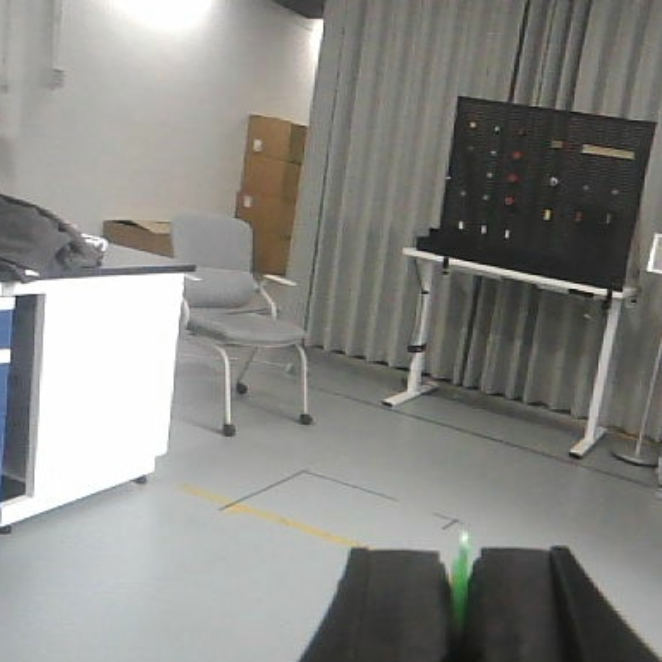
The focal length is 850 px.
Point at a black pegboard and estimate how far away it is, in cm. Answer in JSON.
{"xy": [545, 181], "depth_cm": 397.1}
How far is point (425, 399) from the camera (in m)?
4.59
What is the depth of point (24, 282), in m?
2.19
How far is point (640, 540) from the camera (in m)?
3.14
